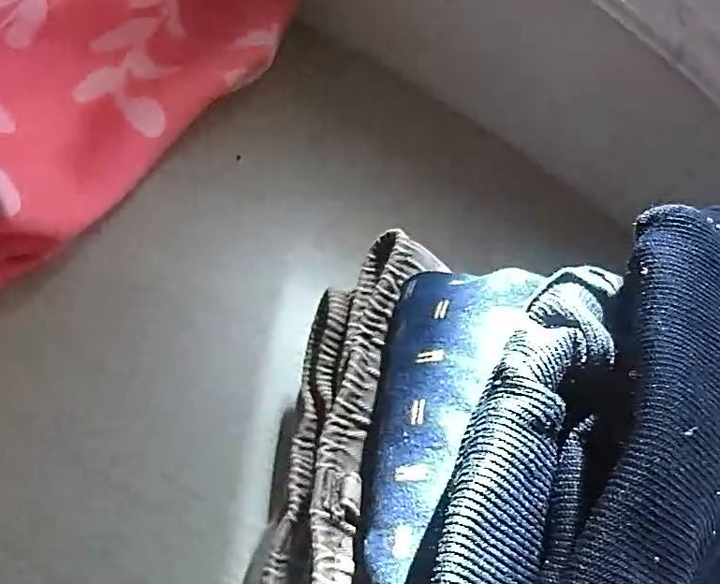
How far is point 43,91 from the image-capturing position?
202mm

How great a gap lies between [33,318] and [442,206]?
210 millimetres

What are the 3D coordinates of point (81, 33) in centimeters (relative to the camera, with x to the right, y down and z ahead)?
(-12.0, -11.7, 21.2)

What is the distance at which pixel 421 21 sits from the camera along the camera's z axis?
1.084ft

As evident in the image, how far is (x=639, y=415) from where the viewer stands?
0.283 ft

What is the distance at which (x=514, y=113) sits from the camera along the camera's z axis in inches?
13.63

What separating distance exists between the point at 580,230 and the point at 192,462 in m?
0.274

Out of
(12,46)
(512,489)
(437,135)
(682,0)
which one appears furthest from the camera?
(437,135)

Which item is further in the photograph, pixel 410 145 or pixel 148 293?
pixel 410 145

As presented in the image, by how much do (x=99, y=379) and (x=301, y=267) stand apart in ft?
0.328

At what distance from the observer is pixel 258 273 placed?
245mm

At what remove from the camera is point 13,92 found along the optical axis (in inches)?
7.45

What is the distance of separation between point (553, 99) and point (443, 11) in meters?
0.086

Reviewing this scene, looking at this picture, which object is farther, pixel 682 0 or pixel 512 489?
pixel 682 0

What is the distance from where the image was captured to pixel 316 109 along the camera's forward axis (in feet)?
1.039

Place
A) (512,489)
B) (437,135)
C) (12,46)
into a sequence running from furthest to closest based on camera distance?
(437,135) > (12,46) > (512,489)

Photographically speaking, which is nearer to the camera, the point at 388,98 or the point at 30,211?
the point at 30,211

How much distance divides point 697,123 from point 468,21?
147mm

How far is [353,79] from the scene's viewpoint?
1.132ft

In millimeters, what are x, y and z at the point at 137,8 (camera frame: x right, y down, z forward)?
(-106, -139, 238)

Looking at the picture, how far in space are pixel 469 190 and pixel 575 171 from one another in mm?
81

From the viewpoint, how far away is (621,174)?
33.8cm

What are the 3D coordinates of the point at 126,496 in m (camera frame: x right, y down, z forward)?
(-0.081, 0.065, 0.176)
